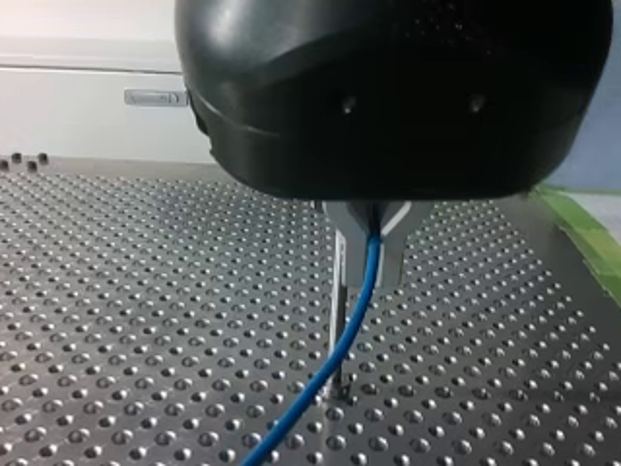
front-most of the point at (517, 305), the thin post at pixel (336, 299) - The thin post at pixel (336, 299)
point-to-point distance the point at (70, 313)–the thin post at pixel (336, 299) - 18.4 cm
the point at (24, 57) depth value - 109.1 cm
